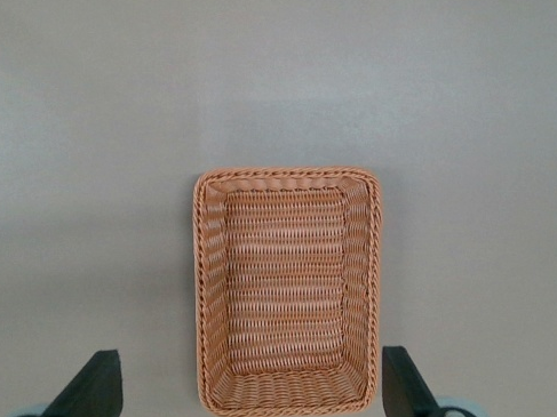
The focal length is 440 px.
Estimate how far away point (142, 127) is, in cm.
61.1
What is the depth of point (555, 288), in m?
0.66
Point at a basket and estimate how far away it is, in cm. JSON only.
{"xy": [287, 238], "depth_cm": 63.3}
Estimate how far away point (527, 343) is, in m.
0.66
